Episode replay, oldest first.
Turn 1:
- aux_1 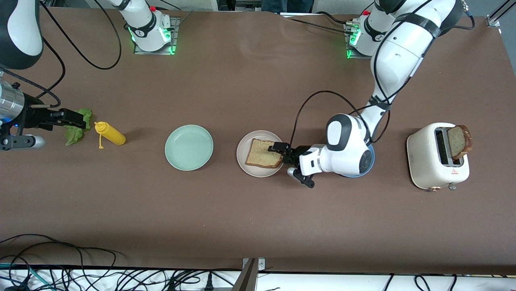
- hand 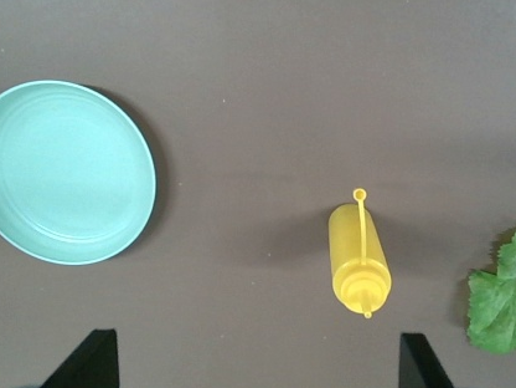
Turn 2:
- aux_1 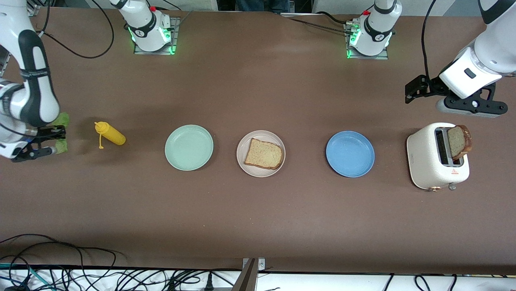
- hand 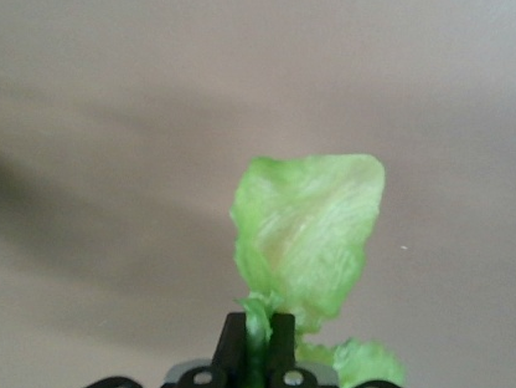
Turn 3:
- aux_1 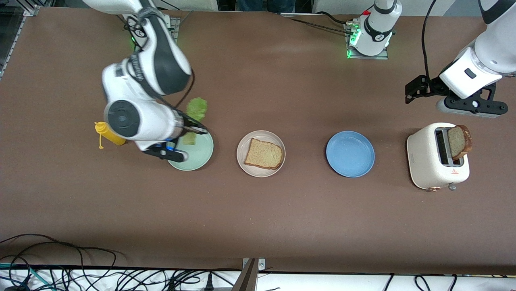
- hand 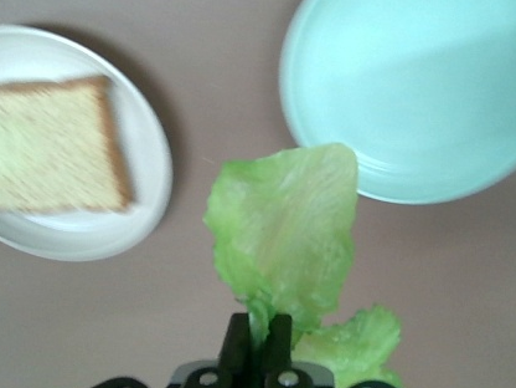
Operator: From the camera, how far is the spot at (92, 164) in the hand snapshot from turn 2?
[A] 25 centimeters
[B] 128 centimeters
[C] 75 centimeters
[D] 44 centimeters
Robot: A
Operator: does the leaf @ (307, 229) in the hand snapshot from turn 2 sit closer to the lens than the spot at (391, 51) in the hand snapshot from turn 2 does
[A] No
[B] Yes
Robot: B
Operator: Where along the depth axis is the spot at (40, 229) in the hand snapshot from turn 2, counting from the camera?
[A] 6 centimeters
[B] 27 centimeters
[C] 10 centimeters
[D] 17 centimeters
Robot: B
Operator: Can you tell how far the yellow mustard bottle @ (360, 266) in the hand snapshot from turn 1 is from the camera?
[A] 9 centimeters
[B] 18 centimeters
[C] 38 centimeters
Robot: C
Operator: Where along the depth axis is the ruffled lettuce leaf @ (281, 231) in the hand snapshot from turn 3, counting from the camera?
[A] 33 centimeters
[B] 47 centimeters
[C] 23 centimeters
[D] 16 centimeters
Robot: D
